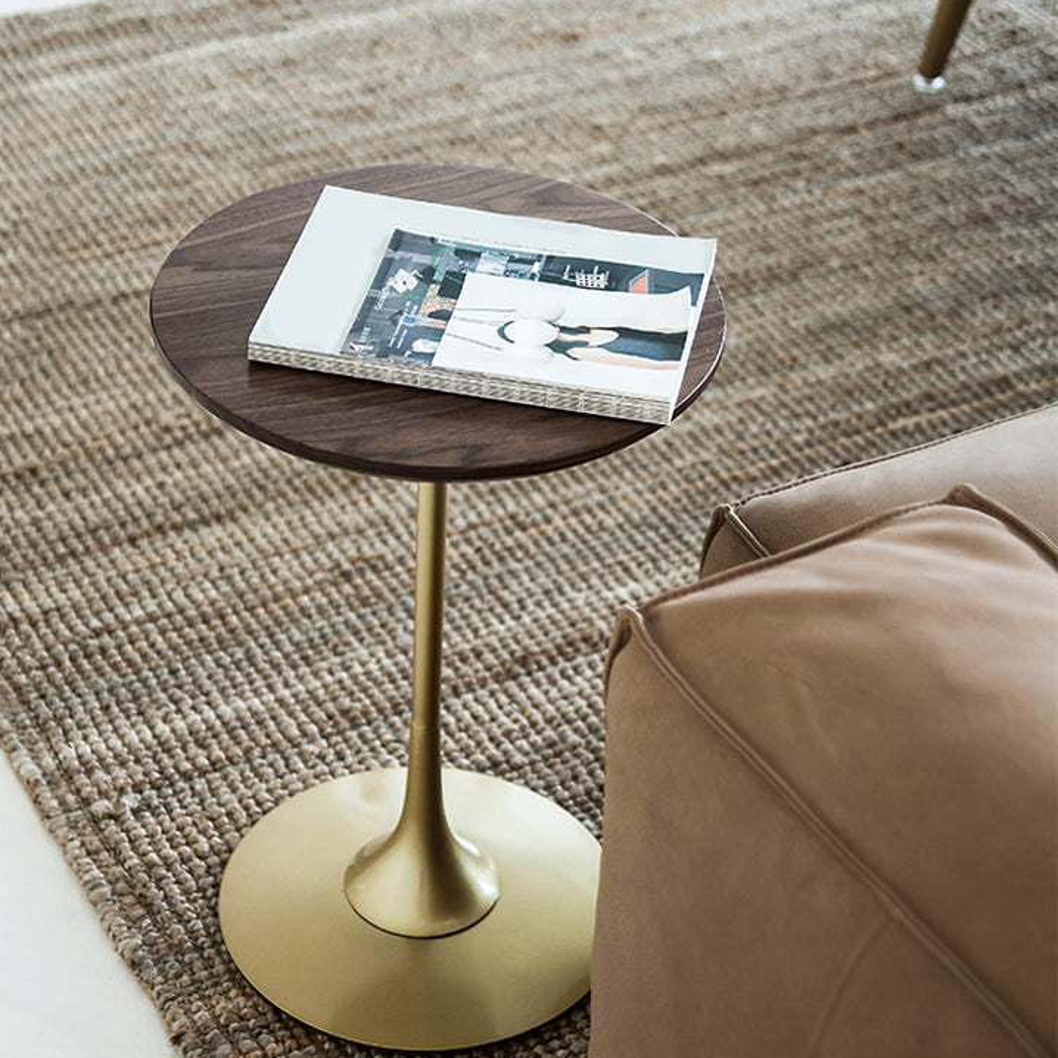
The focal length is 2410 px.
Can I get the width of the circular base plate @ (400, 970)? about 0.29 meters
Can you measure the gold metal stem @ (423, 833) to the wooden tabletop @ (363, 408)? about 0.42 meters
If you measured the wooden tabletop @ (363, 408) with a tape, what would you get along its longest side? about 0.37 meters
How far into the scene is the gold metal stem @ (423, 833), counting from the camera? about 1.85 meters
